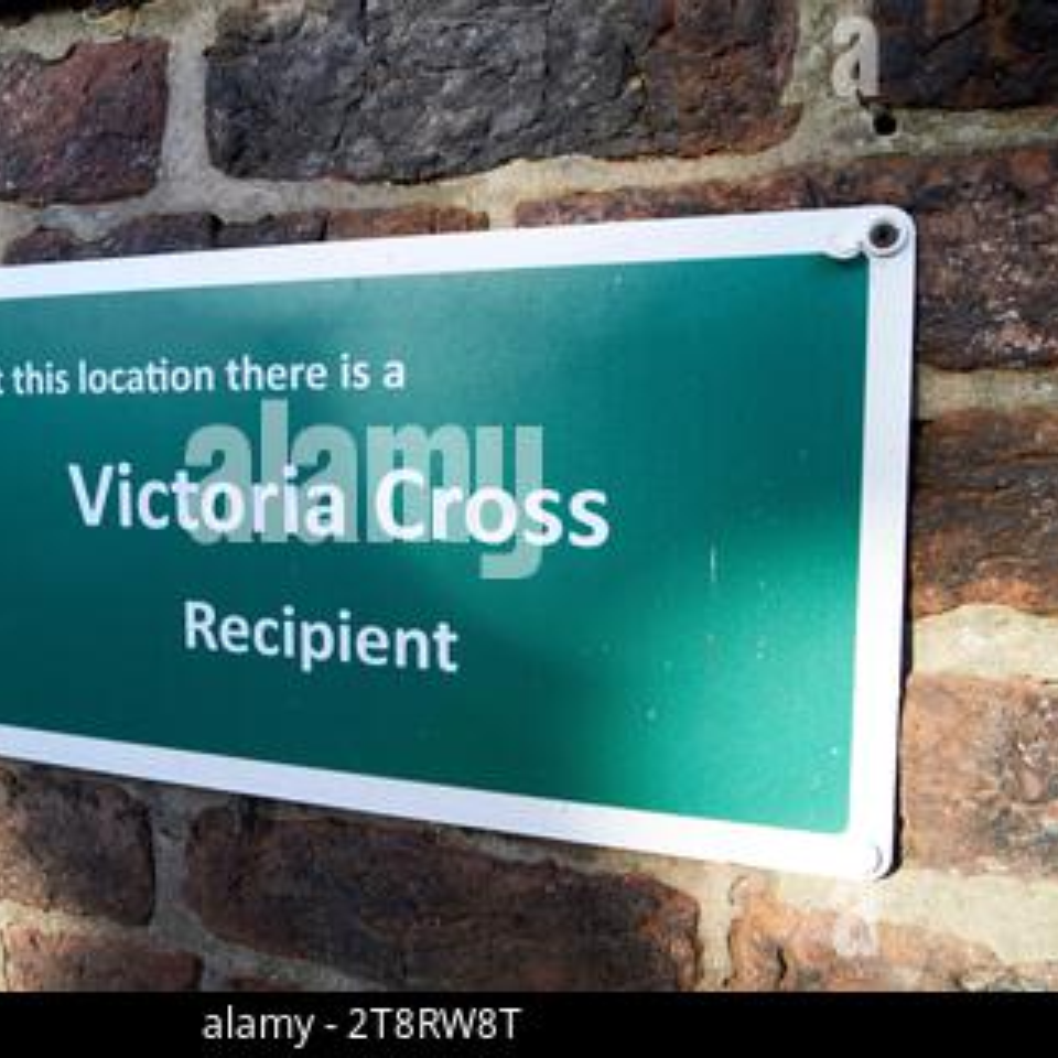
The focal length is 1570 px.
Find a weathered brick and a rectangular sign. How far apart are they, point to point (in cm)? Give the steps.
Weathered brick: at (431, 907), depth ~ 55.2 cm
Rectangular sign: at (441, 524), depth ~ 51.1 cm
Offset in the image plane ~ 13.5 cm
Depth offset = 55.2 - 51.1 = 4.1 cm
Distance = sqrt(offset in the image plane**2 + depth offset**2) = sqrt(13.5**2 + 4.1**2) = 14.1 cm
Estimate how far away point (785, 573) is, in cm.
47.7
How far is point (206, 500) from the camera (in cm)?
54.3
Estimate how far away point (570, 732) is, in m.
0.51
